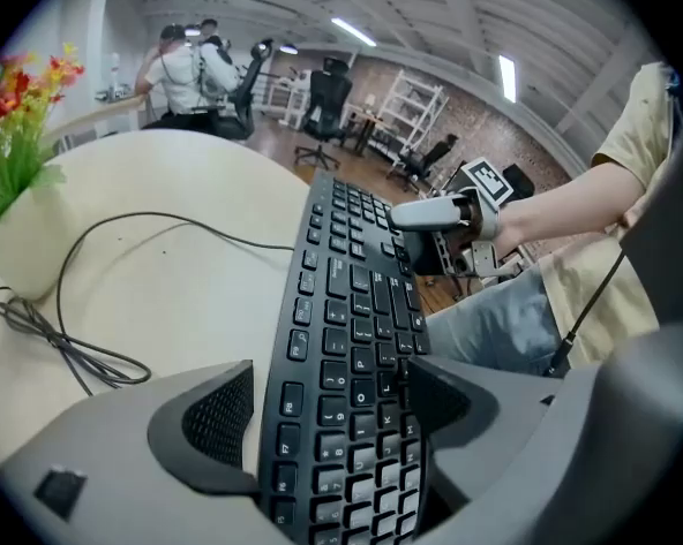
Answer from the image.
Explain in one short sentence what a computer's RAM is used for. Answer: RAM temporarily holds the data and programs a computer is currently using.
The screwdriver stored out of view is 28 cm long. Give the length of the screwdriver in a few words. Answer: 28 cm long
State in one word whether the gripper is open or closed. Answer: Open
the surface at (351, 287) vs the surface at (242, 178), which is further away Answer: The surface at (242, 178).
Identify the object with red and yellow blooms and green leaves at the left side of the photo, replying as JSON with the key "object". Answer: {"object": "flowers"}
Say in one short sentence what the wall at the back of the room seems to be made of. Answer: The back wall seems to be made of brick.
